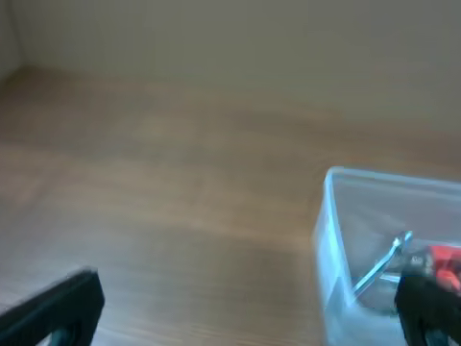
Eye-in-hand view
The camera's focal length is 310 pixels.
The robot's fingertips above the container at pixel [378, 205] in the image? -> no
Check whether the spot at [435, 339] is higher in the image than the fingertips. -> no
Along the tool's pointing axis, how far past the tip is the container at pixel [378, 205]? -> about 27.0 cm
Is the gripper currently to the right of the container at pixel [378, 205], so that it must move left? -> no
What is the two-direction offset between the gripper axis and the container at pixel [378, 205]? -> 16.2 cm right, 13.9 cm down
